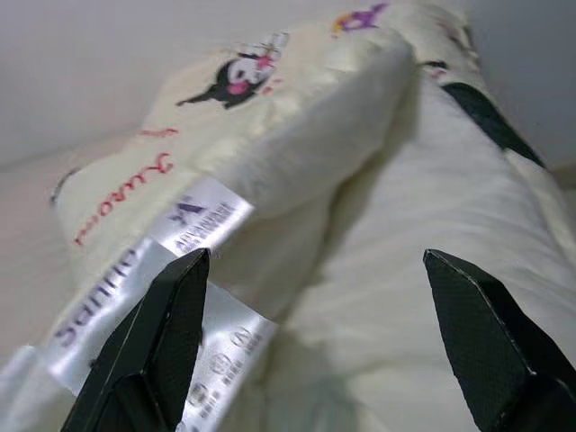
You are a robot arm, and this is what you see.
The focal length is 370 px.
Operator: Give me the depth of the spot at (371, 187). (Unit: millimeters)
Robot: approx. 305 mm
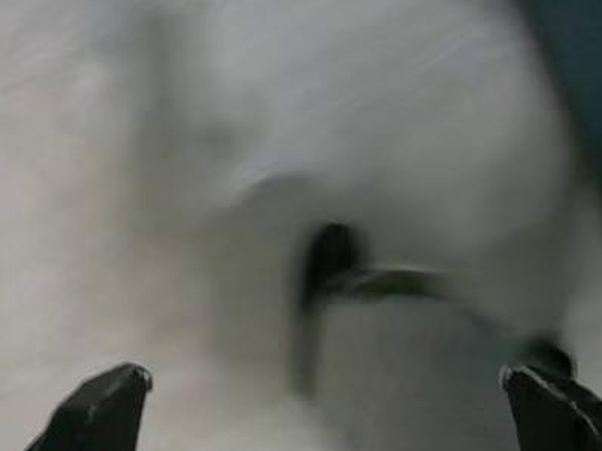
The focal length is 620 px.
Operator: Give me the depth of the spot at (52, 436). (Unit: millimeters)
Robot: approx. 79 mm
